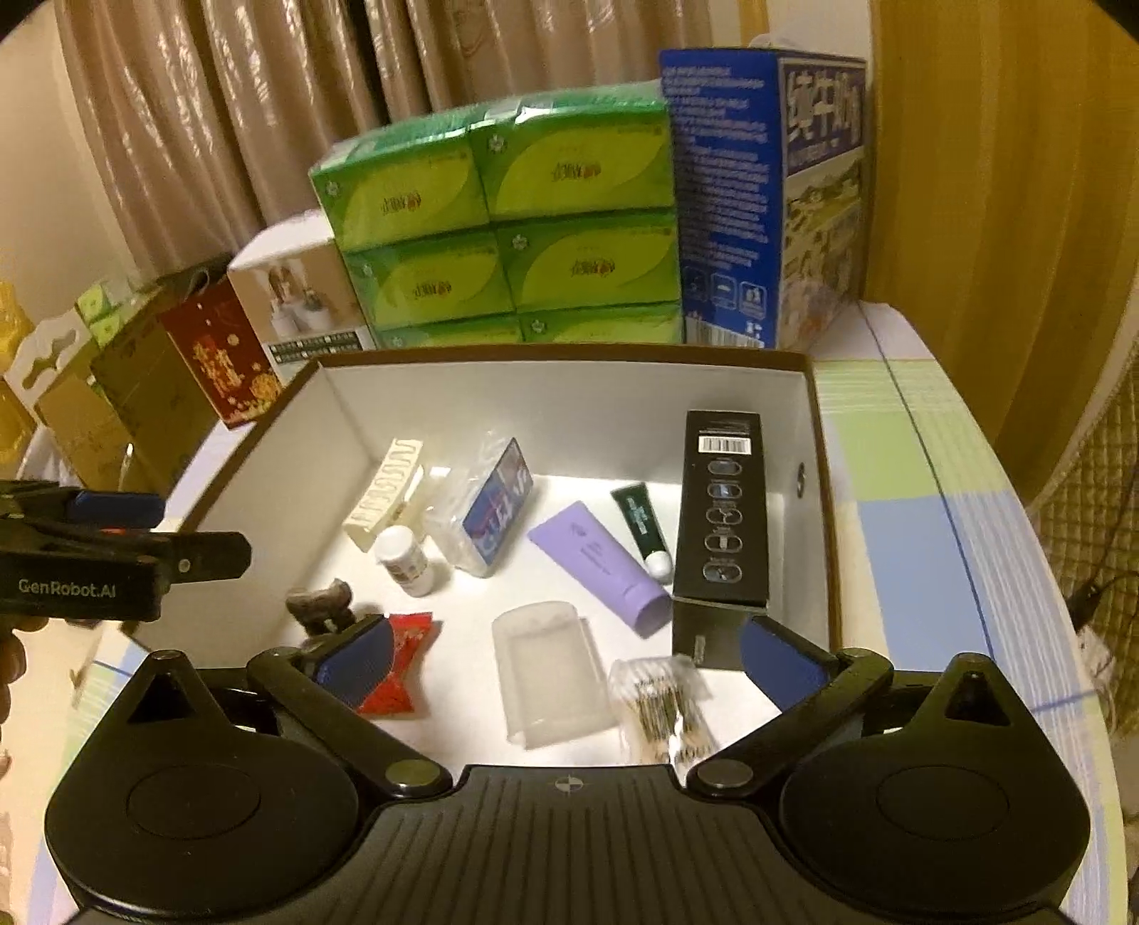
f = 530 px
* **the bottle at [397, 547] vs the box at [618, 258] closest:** the bottle
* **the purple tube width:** 32 mm
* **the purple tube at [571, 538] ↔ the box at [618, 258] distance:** 209 mm
